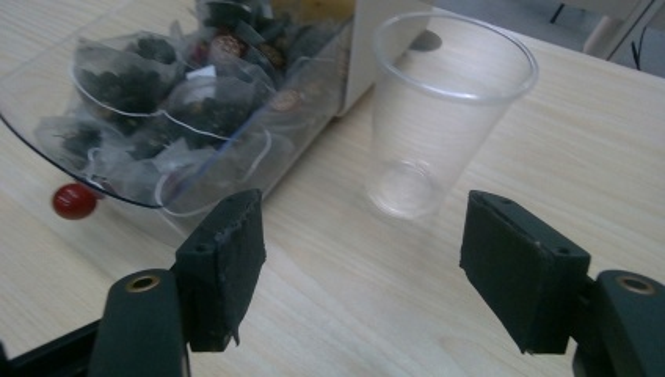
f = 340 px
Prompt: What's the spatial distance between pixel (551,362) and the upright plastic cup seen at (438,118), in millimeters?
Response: 127 millimeters

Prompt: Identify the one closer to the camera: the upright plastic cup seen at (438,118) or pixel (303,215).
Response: The upright plastic cup seen at (438,118)

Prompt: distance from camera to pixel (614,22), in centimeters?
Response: 129.8 centimeters

